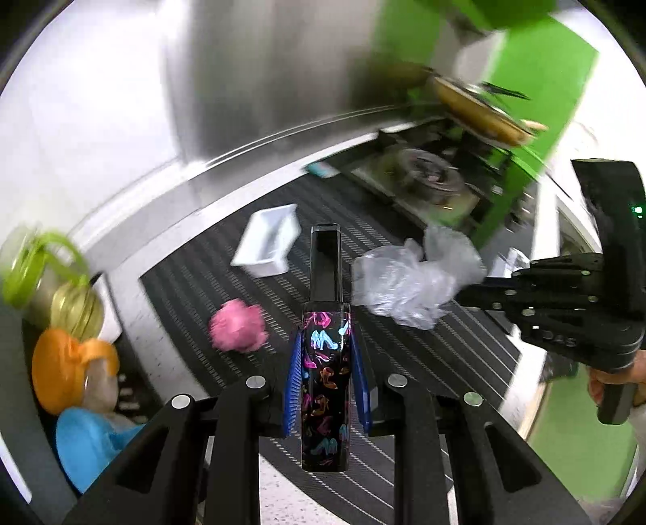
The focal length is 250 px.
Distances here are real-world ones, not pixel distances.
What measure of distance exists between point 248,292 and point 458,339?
0.832 ft

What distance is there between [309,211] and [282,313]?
6.08 inches

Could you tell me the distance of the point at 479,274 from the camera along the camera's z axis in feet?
0.534

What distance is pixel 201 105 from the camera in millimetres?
218

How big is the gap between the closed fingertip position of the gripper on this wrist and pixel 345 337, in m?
0.025

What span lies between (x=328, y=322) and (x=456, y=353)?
0.222 meters

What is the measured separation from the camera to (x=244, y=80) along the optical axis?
0.231 meters

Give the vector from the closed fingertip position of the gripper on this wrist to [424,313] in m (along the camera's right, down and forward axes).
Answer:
(0.063, -0.009, 0.018)

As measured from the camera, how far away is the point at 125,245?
248mm

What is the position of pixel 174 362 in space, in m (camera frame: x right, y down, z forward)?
(-0.156, 0.092, 0.209)

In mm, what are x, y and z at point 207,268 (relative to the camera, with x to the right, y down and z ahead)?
(-140, -6, 272)

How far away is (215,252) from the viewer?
28.6 cm

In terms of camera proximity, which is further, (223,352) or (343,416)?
(223,352)

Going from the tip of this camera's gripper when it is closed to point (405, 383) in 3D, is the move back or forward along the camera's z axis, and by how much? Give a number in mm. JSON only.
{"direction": "back", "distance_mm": 57}

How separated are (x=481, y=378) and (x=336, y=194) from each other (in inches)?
12.89

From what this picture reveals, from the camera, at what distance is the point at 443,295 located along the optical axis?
0.500 feet

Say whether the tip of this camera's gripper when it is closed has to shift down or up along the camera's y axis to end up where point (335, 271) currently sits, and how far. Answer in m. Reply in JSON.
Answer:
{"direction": "up", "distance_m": 0.036}

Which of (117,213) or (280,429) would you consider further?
(117,213)

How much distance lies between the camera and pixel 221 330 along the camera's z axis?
202 mm

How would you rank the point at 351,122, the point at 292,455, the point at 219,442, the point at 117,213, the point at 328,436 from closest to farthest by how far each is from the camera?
the point at 219,442, the point at 328,436, the point at 292,455, the point at 117,213, the point at 351,122

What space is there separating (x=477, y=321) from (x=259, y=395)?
0.305 meters

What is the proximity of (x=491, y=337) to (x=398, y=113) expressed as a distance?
1.833 ft

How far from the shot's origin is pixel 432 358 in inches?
9.76

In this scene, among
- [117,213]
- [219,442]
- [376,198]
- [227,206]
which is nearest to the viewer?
[219,442]

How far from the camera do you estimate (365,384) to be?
0.078 m

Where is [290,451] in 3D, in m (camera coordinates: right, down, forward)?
(-0.032, 0.163, 0.183)

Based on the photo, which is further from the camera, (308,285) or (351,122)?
(351,122)
